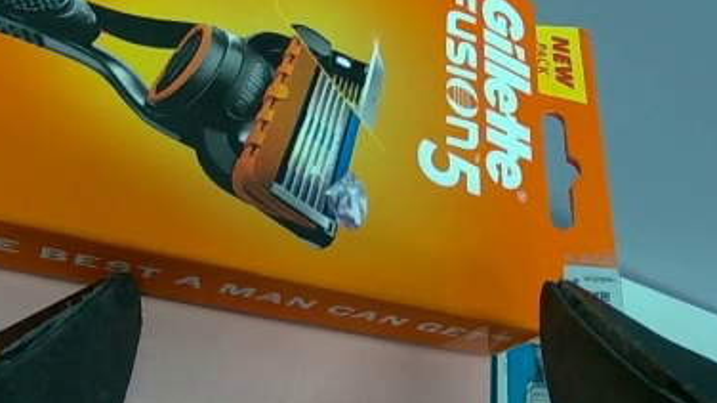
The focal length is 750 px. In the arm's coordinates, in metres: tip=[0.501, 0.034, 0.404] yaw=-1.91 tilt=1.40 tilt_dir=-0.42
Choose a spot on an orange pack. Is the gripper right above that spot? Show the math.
Orange pack: pixel (61, 52)
Where the gripper would land: (340, 291)
Error right in the picture ≈ -0.060 m
Error up in the picture ≈ 0.030 m
Picture right, in the arm's axes = (cos(yaw), sin(yaw)) = (cos(-1.91), sin(-1.91)) = (-0.333, -0.943)
Picture up, in the arm's axes = (-sin(yaw), cos(yaw)) = (0.943, -0.333)
Move = error right × picture right + error up × picture up = -0.060 × (-0.333, -0.943) + 0.030 × (0.943, -0.333) = (0.048, 0.047) m
Target = tip + move = (0.501, 0.034) + (0.048, 0.047) = (0.549, 0.081) m
Distance to move = √(0.048² + 0.047²) = 0.067 m
Lined up (within 0.02 m)? 0.067 ≥ 0.02, so no
